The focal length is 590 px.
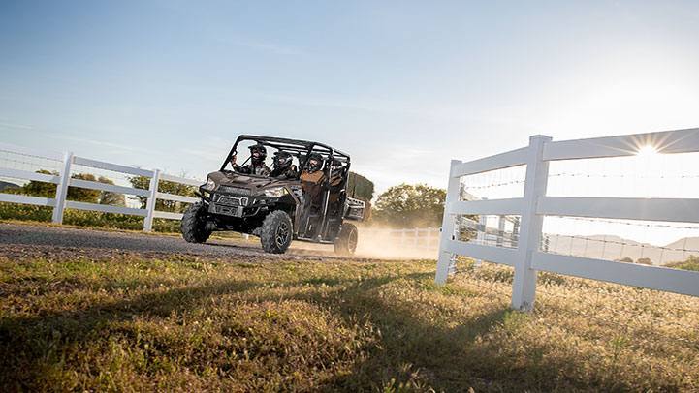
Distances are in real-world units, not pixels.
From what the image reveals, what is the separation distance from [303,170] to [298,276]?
4957 millimetres

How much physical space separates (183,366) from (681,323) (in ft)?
17.6

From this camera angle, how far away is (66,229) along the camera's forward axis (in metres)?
12.5

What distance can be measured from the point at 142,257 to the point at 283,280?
2193mm

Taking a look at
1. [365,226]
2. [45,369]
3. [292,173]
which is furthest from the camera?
[365,226]

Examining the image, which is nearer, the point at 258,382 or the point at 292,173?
the point at 258,382

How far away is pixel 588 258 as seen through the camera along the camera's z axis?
219 inches

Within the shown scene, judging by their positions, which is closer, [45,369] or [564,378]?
[45,369]

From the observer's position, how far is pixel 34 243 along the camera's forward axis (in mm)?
8094

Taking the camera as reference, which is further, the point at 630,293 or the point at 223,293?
the point at 630,293

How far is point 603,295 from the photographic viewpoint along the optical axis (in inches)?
341

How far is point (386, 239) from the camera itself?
28.6m

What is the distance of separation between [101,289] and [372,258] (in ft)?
30.3

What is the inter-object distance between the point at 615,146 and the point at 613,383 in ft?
8.71

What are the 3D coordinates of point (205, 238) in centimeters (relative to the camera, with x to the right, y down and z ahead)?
(-290, 85, 1188)

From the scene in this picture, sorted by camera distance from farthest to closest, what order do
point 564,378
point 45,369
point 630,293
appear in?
point 630,293
point 564,378
point 45,369

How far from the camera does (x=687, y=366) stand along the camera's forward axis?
421 cm

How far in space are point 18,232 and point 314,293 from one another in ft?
21.5

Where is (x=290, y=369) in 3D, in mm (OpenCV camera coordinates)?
(-355, 1040, 3553)

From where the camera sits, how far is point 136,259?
7.20 meters

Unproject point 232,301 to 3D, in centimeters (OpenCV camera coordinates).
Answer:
(-97, 87, 489)

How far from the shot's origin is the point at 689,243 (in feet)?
21.2

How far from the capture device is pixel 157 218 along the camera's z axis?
18.9 m
